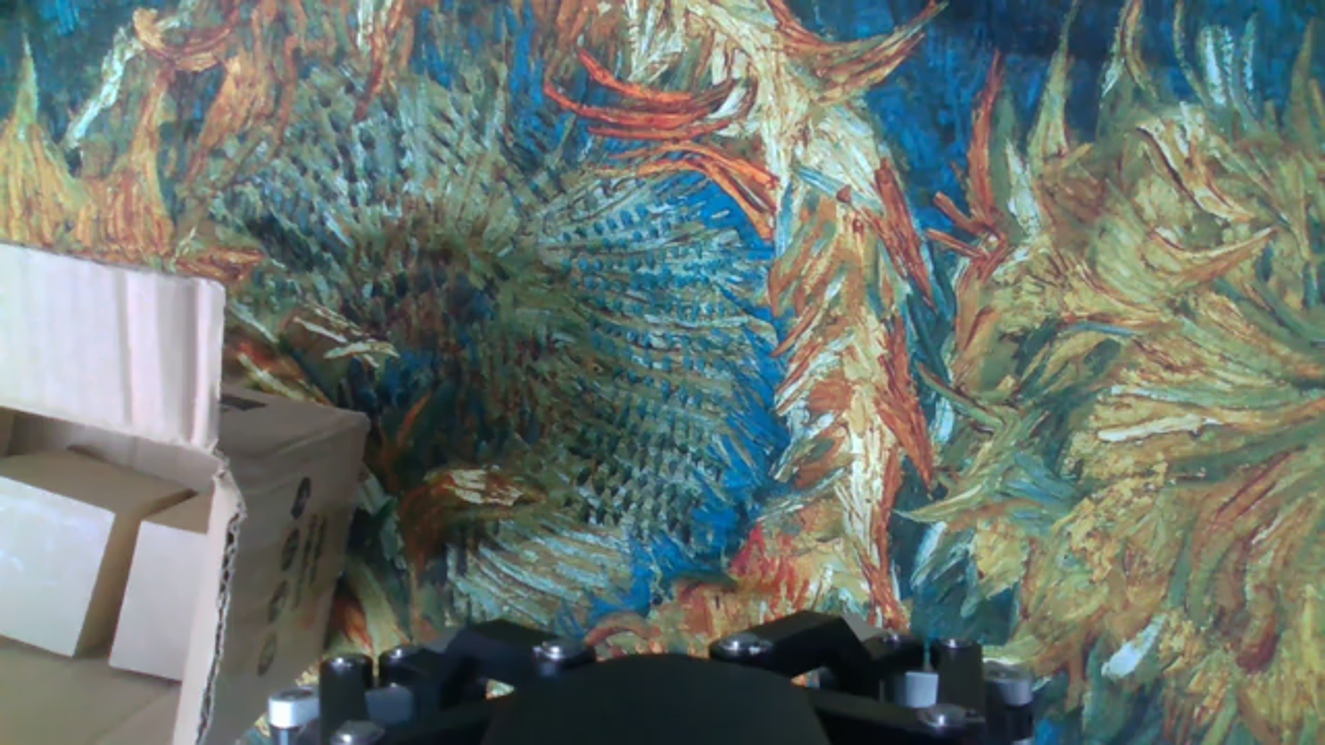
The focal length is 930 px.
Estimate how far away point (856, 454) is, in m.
0.425
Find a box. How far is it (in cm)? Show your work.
Position in the image: (75, 499)
Endpoints: (42, 648), (100, 461)
Apparent span = √((100 - 42)² + (648 - 461)²) = 196 px
Physical span ≈ 7.7 cm
Distance from the camera = focal length × physical span / apparent span = 930 × 7.7 / 196 = 36.5 cm
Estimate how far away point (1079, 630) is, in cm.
42.7
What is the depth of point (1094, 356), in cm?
42.8
